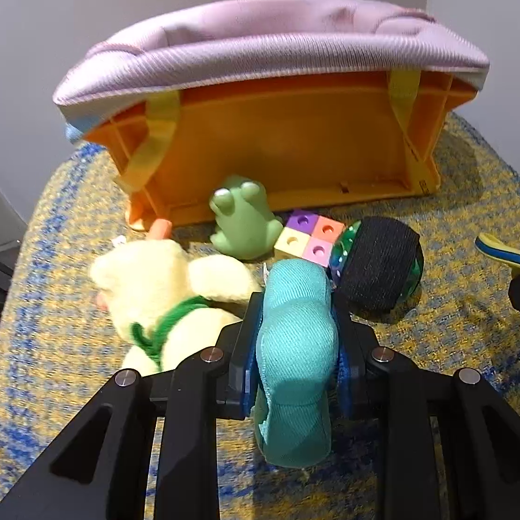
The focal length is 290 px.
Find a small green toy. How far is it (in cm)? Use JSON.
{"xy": [248, 230], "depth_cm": 19.6}
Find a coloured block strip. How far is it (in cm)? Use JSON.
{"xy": [318, 249], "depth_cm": 20.3}
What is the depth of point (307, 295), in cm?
10.1
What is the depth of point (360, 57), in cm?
12.9
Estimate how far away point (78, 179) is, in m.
0.276
